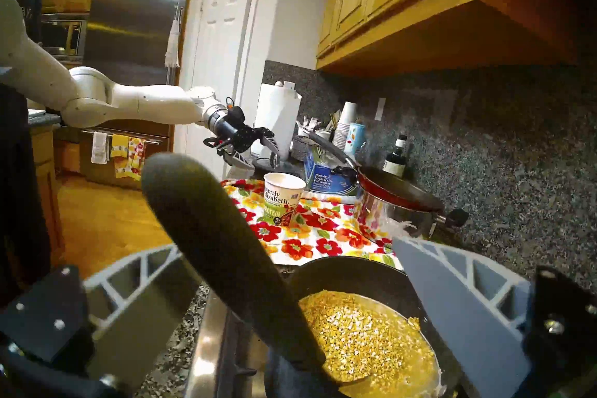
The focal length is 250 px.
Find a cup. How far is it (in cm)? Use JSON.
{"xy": [284, 188], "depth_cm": 50.6}
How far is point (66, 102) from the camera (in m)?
0.43
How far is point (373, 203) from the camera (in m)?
0.53
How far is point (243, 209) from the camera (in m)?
0.57
